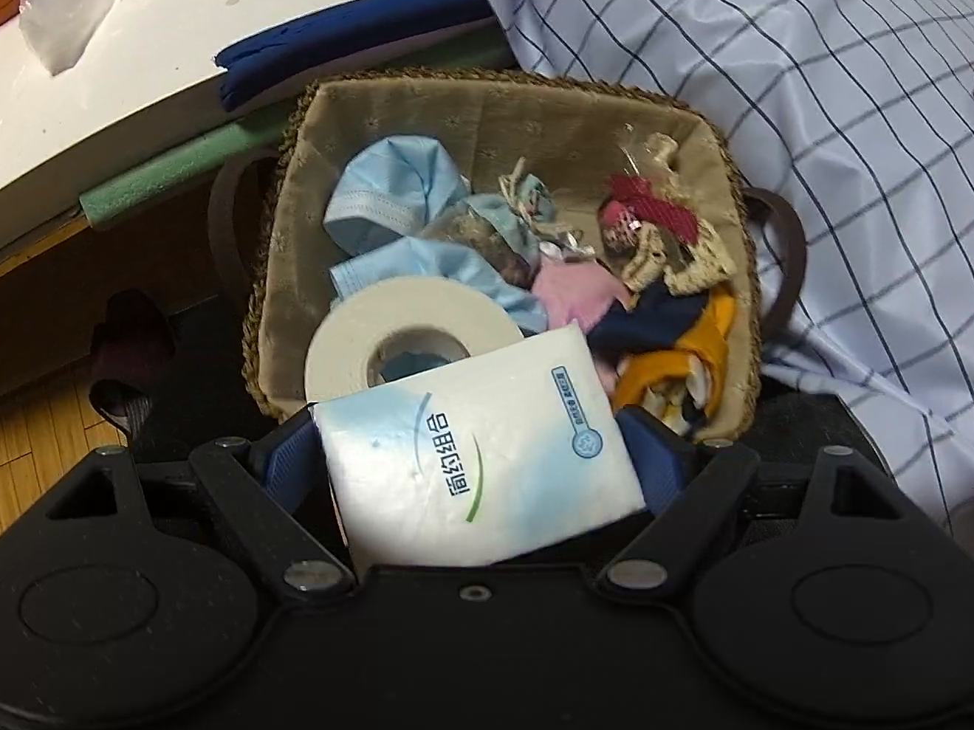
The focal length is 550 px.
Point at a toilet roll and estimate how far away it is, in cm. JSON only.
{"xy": [399, 343], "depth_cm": 22.6}
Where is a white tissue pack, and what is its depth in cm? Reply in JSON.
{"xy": [481, 454], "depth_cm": 12.0}
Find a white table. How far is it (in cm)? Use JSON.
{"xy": [141, 18], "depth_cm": 33.4}
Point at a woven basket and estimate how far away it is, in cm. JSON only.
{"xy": [399, 100], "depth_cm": 28.2}
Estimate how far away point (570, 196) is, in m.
0.338
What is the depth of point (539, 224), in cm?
29.5
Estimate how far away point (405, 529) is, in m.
0.113
